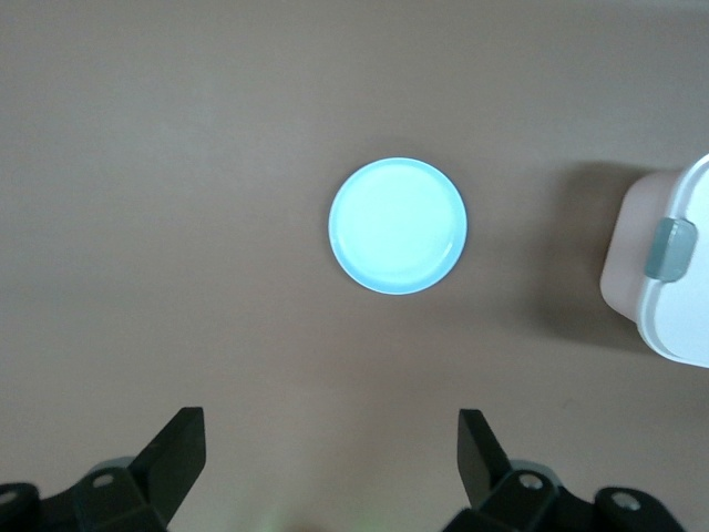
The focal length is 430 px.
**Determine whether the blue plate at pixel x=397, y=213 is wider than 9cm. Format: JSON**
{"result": true}

